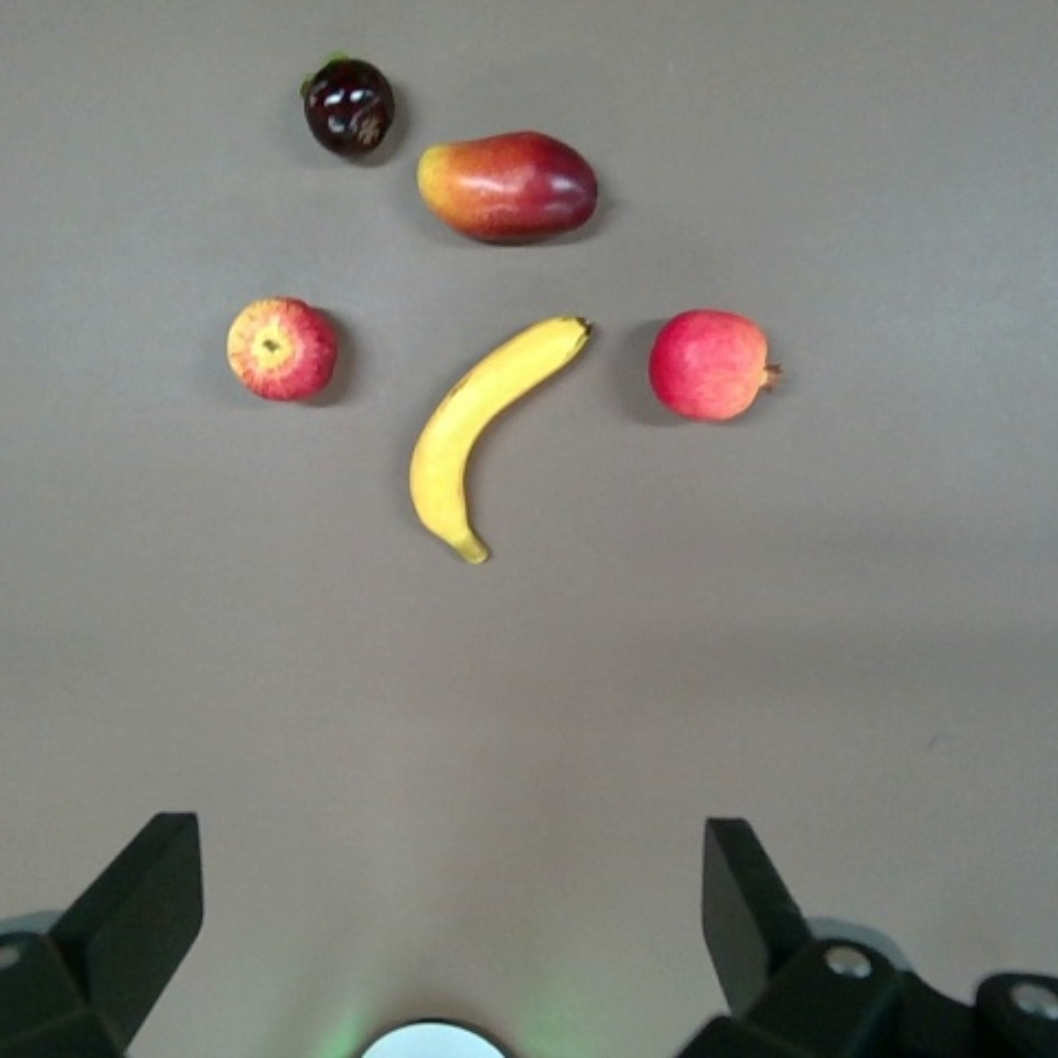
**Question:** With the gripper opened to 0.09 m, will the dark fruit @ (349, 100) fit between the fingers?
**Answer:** Yes

